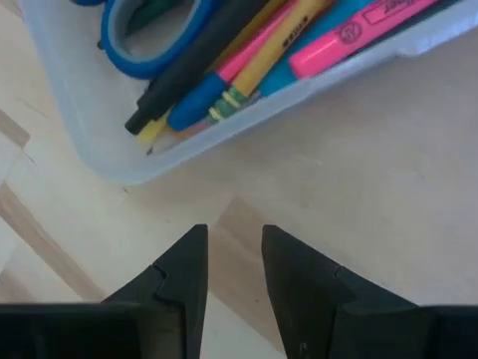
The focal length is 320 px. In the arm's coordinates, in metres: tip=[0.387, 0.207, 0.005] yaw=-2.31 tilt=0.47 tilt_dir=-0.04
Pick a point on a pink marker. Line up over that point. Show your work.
Pink marker: at (189, 111)
Where the gripper would land: (246, 228)
Error right in the image ≈ -0.016 m
Error up in the image ≈ 0.043 m
Image right, in the arm's axes = (cos(yaw), sin(yaw)) = (cos(-2.31), sin(-2.31)) = (-0.674, -0.739)
Image up, in the arm's axes = (-sin(yaw), cos(yaw)) = (0.739, -0.674)
Move = error right * image right + error up * image up = -0.016 * (-0.674, -0.739) + 0.043 * (0.739, -0.674) = (0.043, -0.017) m
Target = tip + move = (0.387, 0.207) + (0.043, -0.017) = (0.430, 0.190) m
Length of the move = sqrt(0.043^2 + (-0.017)^2) = 0.046 m
Lined up already (within 0.02 m)? 0.046 >= 0.02, so no
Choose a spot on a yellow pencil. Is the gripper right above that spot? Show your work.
Yellow pencil: at (245, 80)
Where the gripper would land: (246, 228)
Error right in the image ≈ 0.003 m
Error up in the image ≈ 0.052 m
Image right, in the arm's axes = (cos(yaw), sin(yaw)) = (cos(-2.31), sin(-2.31)) = (-0.674, -0.739)
Image up, in the arm's axes = (-sin(yaw), cos(yaw)) = (0.739, -0.674)
Move = error right * image right + error up * image up = 0.003 * (-0.674, -0.739) + 0.052 * (0.739, -0.674) = (0.036, -0.037) m
Target = tip + move = (0.387, 0.207) + (0.036, -0.037) = (0.423, 0.170) m
Length of the move = sqrt(0.036^2 + (-0.037)^2) = 0.052 m
Lined up (within 0.02 m)? 0.052 >= 0.02, so no
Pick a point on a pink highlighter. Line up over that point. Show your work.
Pink highlighter: at (384, 14)
Where the gripper would land: (246, 228)
Error right in the image ≈ 0.045 m
Error up in the image ≈ 0.068 m
Image right, in the arm's axes = (cos(yaw), sin(yaw)) = (cos(-2.31), sin(-2.31)) = (-0.674, -0.739)
Image up, in the arm's axes = (-sin(yaw), cos(yaw)) = (0.739, -0.674)
Move = error right * image right + error up * image up = 0.045 * (-0.674, -0.739) + 0.068 * (0.739, -0.674) = (0.020, -0.079) m
Target = tip + move = (0.387, 0.207) + (0.020, -0.079) = (0.407, 0.128) m
Length of the move = sqrt(0.020^2 + (-0.079)^2) = 0.081 m
Lined up already (within 0.02 m)? 0.081 >= 0.02, so no
